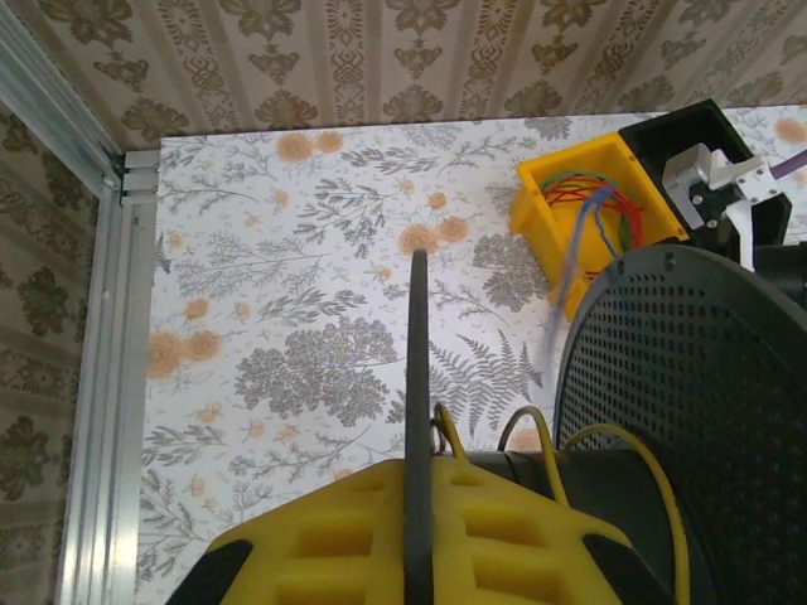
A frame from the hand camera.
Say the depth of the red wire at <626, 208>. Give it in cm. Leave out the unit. 50.0
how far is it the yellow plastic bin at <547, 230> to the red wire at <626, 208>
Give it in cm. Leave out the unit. 10.4
